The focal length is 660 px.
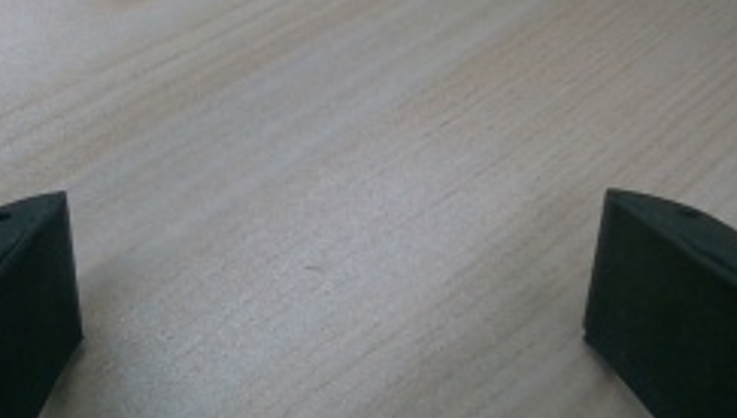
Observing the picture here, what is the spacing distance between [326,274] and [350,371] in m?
0.016

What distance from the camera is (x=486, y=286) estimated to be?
0.366ft

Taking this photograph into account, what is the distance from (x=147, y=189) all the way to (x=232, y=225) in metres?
0.017

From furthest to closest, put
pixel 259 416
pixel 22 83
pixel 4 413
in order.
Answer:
pixel 22 83
pixel 259 416
pixel 4 413

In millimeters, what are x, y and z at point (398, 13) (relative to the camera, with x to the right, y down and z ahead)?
(6, -40, 136)

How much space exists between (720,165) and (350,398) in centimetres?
8.1

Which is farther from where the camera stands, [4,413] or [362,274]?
[362,274]

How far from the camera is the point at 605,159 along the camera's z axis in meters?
0.126

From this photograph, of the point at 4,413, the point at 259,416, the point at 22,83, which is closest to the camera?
the point at 4,413

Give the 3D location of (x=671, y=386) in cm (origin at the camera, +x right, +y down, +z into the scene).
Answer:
(3.5, 2.1, 8.2)

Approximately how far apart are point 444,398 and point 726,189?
0.066 metres

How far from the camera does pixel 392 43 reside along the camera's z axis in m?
0.132

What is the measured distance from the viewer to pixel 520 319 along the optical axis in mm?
110

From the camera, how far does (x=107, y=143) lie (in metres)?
0.114

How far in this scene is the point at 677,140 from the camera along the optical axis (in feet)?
0.426

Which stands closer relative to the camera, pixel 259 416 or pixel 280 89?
pixel 259 416

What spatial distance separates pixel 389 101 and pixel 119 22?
0.186ft

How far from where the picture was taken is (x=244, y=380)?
0.099 metres

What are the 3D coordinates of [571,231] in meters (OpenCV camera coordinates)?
(0.034, 0.004, 0.118)

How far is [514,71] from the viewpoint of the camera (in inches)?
5.23

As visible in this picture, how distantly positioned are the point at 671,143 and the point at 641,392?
0.192 feet

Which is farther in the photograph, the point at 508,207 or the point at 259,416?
the point at 508,207

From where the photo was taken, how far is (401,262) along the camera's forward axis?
0.112m
